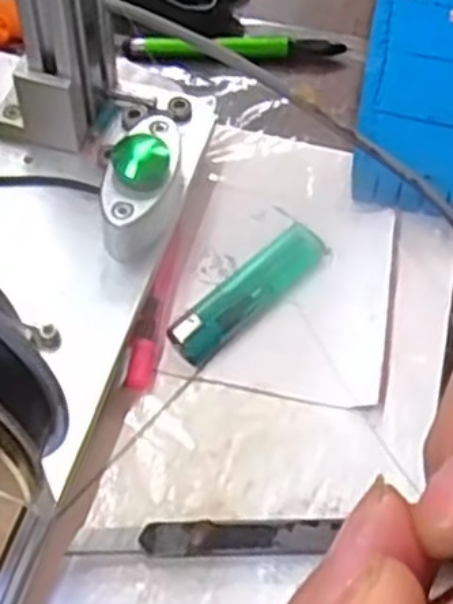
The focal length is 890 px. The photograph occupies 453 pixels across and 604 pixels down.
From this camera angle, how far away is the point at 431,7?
1.537ft

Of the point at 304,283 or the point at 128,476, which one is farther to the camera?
the point at 304,283

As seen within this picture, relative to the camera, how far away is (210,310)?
0.366m

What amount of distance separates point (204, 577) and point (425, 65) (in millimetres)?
271

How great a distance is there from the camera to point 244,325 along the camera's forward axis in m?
0.372

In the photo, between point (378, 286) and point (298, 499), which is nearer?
point (298, 499)

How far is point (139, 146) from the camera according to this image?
360mm

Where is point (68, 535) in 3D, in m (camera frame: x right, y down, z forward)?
(-0.055, 0.081, 0.329)

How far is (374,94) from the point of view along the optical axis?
1.422 ft

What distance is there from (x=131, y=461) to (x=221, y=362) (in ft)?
0.174

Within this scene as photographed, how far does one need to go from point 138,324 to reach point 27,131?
4.05 inches

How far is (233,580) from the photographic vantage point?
12.73 inches

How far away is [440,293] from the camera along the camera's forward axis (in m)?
0.388

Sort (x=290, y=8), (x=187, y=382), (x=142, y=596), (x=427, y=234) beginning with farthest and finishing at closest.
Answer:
(x=290, y=8), (x=427, y=234), (x=187, y=382), (x=142, y=596)

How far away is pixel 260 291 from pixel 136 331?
0.180 ft

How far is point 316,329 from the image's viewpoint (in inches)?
14.75

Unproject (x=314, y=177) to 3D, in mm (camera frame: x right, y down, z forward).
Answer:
(43, -60, 422)

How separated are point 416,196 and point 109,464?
177 mm

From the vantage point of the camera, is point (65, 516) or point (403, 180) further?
point (403, 180)

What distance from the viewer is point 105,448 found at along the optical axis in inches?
13.64

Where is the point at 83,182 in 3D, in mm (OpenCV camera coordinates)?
(-62, -52, 386)

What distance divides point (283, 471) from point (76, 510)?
77 mm

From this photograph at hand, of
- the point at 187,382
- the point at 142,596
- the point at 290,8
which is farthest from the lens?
the point at 290,8
